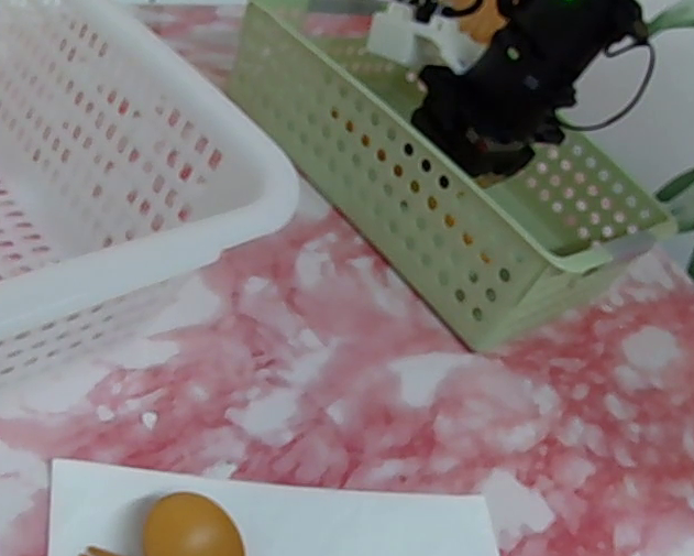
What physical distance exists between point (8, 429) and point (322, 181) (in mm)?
268

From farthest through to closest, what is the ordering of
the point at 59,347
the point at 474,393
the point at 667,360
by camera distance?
1. the point at 667,360
2. the point at 474,393
3. the point at 59,347

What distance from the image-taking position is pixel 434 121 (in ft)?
1.57

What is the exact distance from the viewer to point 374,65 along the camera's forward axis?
626mm

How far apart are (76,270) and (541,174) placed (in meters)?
0.45

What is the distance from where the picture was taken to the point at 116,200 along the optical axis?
13.16 inches

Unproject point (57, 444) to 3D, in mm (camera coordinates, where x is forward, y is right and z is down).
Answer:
(274, -114, 65)

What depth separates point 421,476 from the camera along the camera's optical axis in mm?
343

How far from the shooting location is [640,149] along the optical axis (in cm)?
74.1

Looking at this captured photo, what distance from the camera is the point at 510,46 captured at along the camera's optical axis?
16.70 inches

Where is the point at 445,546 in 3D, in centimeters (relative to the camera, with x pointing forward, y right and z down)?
(31.7, 4.6, 11.9)

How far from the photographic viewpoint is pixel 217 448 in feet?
1.00

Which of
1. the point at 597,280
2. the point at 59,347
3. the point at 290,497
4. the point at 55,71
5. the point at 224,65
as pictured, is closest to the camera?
the point at 59,347

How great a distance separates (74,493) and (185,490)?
0.04m

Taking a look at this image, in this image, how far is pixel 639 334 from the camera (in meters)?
0.54

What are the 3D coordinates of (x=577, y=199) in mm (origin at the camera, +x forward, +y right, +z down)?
(561, 181, -63)

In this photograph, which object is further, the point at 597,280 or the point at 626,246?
the point at 597,280

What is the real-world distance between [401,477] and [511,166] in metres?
0.23

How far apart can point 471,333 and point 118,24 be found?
251 mm

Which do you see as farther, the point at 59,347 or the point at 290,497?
the point at 290,497

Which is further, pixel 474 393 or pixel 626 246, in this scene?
pixel 626 246

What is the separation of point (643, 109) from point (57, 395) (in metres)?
0.66

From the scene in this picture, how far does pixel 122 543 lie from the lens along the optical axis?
0.25 meters
